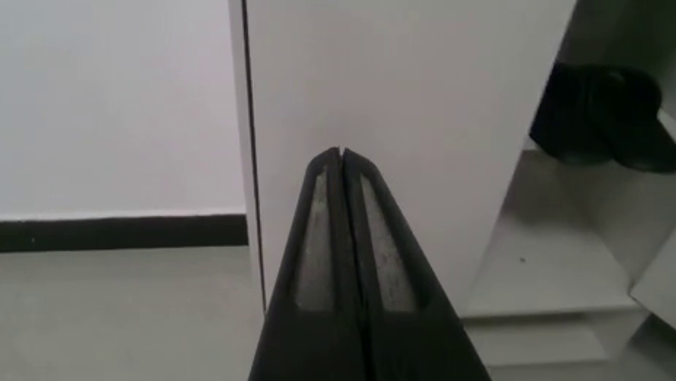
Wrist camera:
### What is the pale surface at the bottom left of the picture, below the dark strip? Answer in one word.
Floor

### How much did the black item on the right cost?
I can't tell from a photo.

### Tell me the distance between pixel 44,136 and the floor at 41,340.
approx. 32.4 cm

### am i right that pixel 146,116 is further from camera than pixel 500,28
yes

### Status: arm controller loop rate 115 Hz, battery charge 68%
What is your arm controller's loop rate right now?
115 Hz

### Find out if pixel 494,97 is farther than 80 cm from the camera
no

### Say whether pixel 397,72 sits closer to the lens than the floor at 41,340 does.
yes

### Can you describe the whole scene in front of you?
My dark, tapered gripper fingers are closed together in the middle of the view, pointing at a plain white panel. To the right is an open white compartment with something black inside, and to the left a white wall with a dark strip along its base meets a pale floor.

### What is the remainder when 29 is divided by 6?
The remainder is 5.

